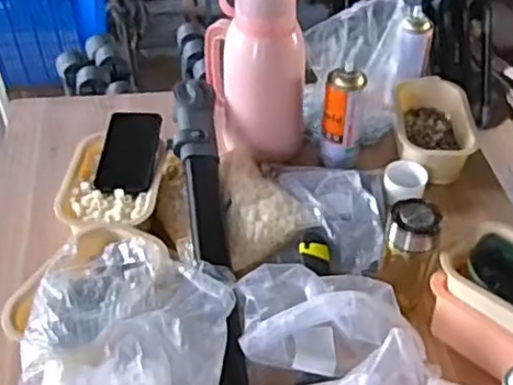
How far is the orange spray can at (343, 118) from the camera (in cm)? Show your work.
Opposite edges: (347, 69), (334, 168)
Physical span ≈ 15.7 cm
Apparent span = √((347 - 334)² + (168 - 69)²) = 100 px
Focal length ≈ 690 px
Distance from the camera = focal length × physical span / apparent span = 690 × 15.7 / 100 = 108.3 cm
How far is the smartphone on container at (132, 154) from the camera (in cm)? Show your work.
Opposite edges: (128, 112), (129, 195)
Physical span ≈ 12.0 cm
Apparent span = √((129 - 128)² + (195 - 112)²) = 83 px
Distance from the camera = focal length × physical span / apparent span = 690 × 12.0 / 83 = 99.8 cm
